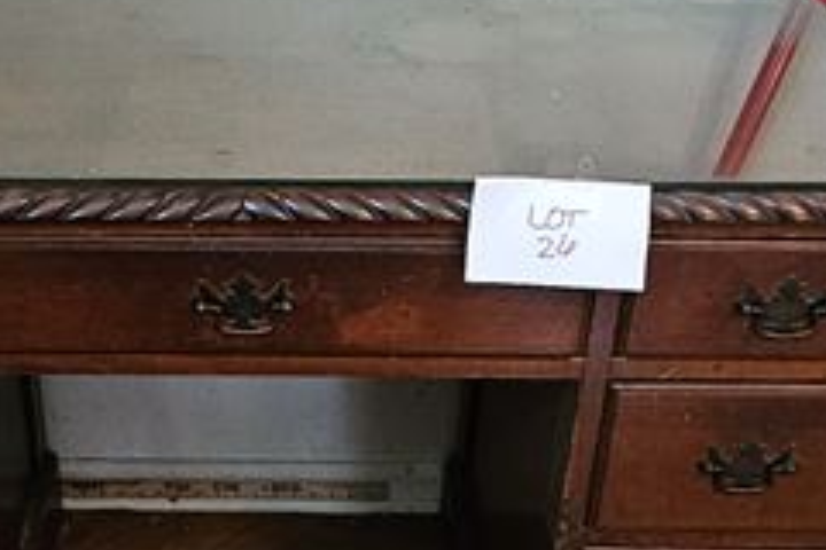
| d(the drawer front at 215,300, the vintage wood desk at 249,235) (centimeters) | 6 |
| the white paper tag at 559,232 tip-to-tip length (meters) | 0.13 |
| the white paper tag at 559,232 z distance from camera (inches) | 62 |
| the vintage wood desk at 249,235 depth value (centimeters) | 162 |
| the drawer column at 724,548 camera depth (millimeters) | 1769 |
